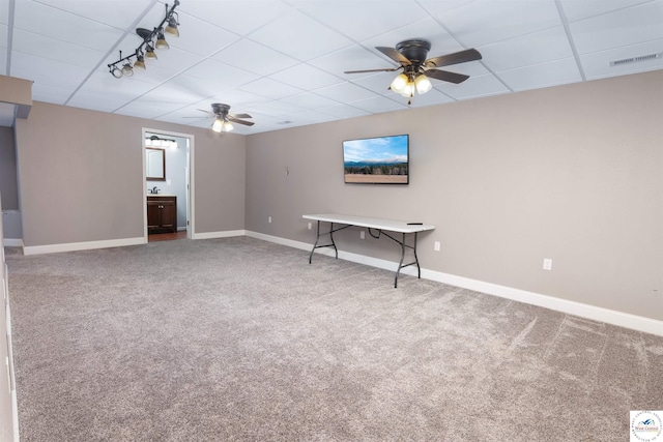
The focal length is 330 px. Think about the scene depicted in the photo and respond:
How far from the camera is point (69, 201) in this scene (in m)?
5.36

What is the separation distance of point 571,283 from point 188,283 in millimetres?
4214

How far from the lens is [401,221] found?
15.5ft

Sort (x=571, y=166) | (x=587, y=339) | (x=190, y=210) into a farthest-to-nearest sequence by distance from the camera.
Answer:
(x=190, y=210)
(x=571, y=166)
(x=587, y=339)

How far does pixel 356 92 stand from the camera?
3879mm

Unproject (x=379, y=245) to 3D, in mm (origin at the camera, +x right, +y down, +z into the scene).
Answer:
(731, 377, 5027)

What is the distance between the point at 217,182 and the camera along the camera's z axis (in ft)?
23.3

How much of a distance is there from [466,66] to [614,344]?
2.66m

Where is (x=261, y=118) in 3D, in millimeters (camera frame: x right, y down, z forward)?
(-1165, -1709, 5520)

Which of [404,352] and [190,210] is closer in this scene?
[404,352]

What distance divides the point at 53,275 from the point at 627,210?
625 centimetres

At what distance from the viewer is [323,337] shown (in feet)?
8.77

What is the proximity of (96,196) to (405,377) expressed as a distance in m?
5.82

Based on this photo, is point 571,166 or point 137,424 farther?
point 571,166

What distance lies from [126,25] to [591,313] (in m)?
4.77

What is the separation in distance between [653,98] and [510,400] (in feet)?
9.56

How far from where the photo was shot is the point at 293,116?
5.29 metres

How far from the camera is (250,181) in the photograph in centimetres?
739

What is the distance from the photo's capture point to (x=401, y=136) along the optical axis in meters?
4.57

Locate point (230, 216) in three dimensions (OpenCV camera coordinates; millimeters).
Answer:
(-2247, -92, 7371)

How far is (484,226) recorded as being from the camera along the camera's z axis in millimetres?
3982

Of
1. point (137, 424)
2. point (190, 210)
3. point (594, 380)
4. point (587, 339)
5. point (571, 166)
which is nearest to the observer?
point (137, 424)

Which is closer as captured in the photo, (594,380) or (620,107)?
(594,380)
